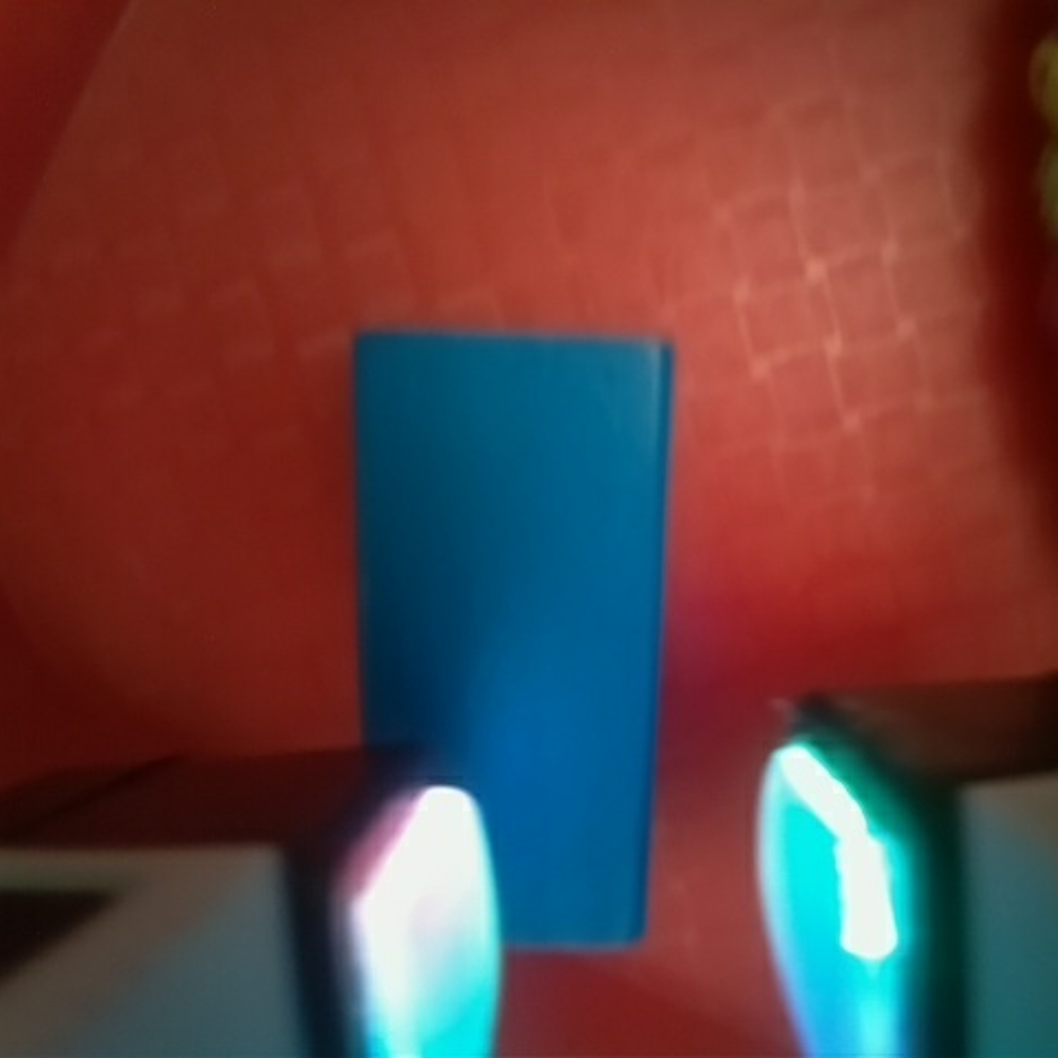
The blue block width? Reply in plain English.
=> The blue block: about 3.0cm.
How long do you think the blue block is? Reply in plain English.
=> Around 5.6cm, longest side.
